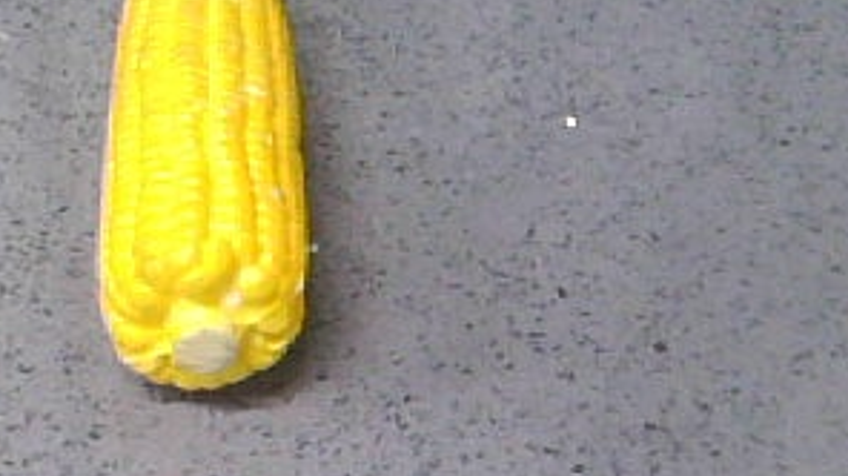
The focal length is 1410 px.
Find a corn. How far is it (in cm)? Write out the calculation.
Location: (204, 210)
Edges: (110, 133), (299, 133)
Size in the image = 299 - 110 = 189 px
Physical size ≈ 4.4 cm
Distance = focal length × physical size / size in the image = 1410 × 4.4 / 189 = 32.8 cm
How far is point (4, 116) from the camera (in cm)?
38.8
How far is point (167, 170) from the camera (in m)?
0.308
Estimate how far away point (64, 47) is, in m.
0.408
